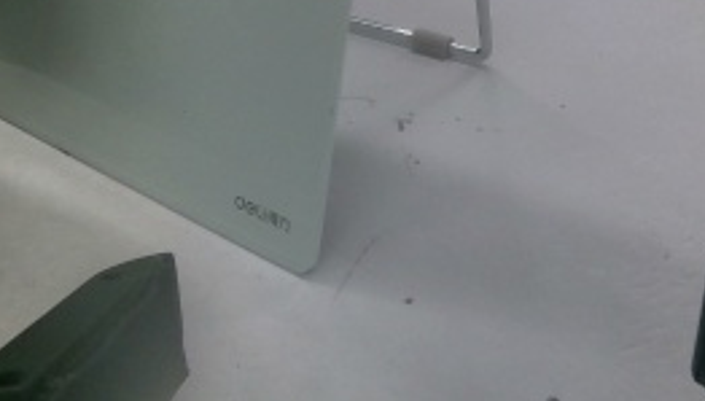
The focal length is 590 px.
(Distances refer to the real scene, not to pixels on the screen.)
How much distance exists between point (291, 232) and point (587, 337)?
8.5 centimetres

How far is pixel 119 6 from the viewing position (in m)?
0.19

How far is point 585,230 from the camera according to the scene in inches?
6.94

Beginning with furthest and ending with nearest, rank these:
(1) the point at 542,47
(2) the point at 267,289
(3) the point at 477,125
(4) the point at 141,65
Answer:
(1) the point at 542,47 > (3) the point at 477,125 > (4) the point at 141,65 > (2) the point at 267,289

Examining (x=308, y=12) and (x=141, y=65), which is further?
(x=141, y=65)

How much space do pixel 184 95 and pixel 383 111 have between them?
0.09 m

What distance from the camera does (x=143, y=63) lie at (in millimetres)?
188

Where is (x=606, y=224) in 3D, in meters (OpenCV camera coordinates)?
(0.079, 0.008, 0.177)

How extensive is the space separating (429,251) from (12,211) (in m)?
0.14

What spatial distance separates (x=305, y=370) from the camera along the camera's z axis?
0.479ft

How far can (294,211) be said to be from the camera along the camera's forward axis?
0.545ft

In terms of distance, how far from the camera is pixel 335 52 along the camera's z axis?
145 mm

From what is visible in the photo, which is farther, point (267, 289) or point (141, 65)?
point (141, 65)

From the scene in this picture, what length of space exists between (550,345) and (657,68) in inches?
6.24

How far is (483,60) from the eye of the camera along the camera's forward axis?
262mm

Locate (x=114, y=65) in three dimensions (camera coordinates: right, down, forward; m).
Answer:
(-0.077, -0.043, 0.198)

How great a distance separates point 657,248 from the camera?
16.8 cm
